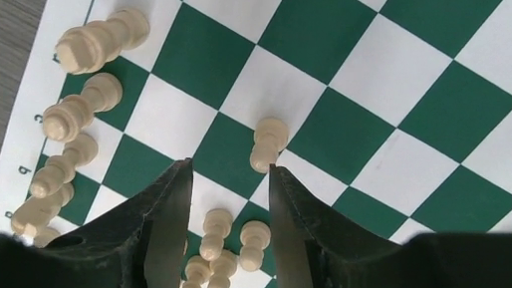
Question: Is the strip of image to the left of the green-and-white checked board at [379, 18] narrower than the strip to its right?
Answer: No

Question: Swinging the camera left or right: which one points it more at the green-and-white checked board at [379, 18]?
Answer: Right

